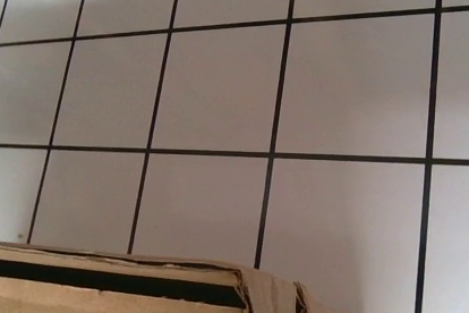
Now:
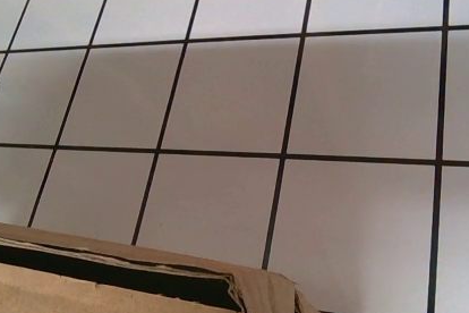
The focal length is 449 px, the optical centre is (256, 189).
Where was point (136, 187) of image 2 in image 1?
[130, 188]
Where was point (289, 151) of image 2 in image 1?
[277, 149]
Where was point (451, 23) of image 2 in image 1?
[445, 3]
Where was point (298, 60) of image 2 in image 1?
[284, 51]
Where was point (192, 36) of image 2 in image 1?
[175, 24]
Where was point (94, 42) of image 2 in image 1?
[78, 33]
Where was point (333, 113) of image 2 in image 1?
[321, 108]
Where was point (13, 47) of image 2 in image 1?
[0, 34]
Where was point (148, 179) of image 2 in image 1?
[141, 180]
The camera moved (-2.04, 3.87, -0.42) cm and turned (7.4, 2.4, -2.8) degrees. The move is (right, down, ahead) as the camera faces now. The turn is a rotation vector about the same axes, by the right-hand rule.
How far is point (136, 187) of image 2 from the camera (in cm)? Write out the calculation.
In image 1: (130, 188)
Lens distortion: small
Corrected for the turn = (130, 188) rotated by (-7.4, -2.4, 2.8) degrees = (107, 240)
Disparity in y = 240 - 187 = 53 px
Pixels from centre = 240 - 189 = 51 px
Depth = (focal length · move down - pixels from centre · move ahead) / disparity = (449 · 3.87 - 51 · (-0.42)) / 53 = (1737.63 - (-21.42)) / 53 = 1759.05 / 53 = 33.2 cm
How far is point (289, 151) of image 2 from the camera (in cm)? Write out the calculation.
In image 1: (277, 149)
Lens distortion: small
Corrected for the turn = (277, 149) rotated by (-7.4, -2.4, 2.8) degrees = (259, 208)
Disparity in y = 208 - 151 = 57 px
Pixels from centre = 208 - 189 = 19 px
Depth = (focal length · move down - pixels from centre · move ahead) / disparity = (449 · 3.87 - 19 · (-0.42)) / 57 = (1737.63 - (-7.98)) / 57 = 1745.61 / 57 = 30.6 cm
